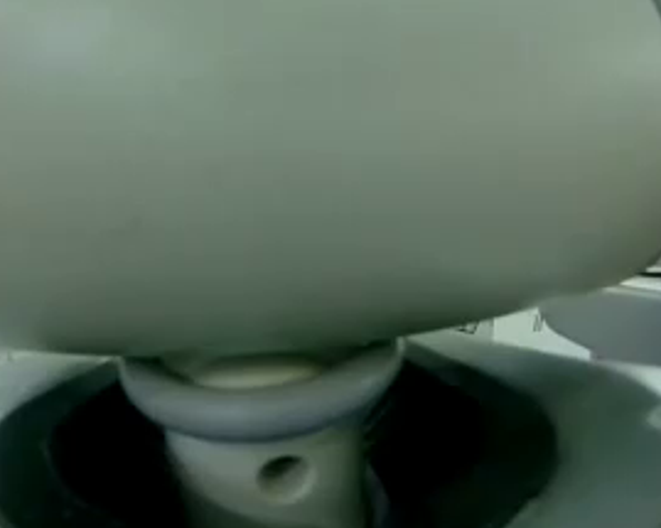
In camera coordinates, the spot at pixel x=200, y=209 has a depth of 6.0 cm.
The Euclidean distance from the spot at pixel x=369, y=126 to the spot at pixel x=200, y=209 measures 3.3 cm.
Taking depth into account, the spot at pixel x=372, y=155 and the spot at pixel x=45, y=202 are 6.1 cm apart.
